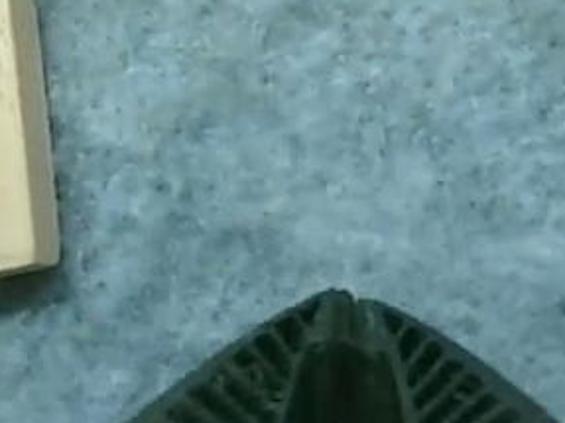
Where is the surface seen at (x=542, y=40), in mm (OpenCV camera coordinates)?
(40, -27, 134)

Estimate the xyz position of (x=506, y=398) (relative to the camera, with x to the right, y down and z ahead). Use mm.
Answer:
(26, 21, 101)

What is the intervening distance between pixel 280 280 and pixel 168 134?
3.0 centimetres

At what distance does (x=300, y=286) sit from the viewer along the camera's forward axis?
0.14 meters

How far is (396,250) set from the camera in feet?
0.45

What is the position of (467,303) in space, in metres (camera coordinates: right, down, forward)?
(0.028, 0.014, 0.134)

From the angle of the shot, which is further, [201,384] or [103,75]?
[103,75]

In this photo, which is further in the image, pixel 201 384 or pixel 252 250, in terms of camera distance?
pixel 252 250

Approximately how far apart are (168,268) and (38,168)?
0.085ft

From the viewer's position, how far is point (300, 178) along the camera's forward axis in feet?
0.46

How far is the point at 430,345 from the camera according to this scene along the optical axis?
110 mm

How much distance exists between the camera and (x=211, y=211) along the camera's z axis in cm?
14.4

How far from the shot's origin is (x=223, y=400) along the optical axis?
102mm

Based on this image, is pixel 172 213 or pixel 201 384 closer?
pixel 201 384

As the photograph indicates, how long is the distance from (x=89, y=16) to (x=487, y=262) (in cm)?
7.7

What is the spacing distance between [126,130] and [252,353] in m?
0.05

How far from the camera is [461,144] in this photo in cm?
13.6

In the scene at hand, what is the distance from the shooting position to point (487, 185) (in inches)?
5.29

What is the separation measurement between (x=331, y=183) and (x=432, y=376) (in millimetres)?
43

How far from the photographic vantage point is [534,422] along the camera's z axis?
0.317 feet
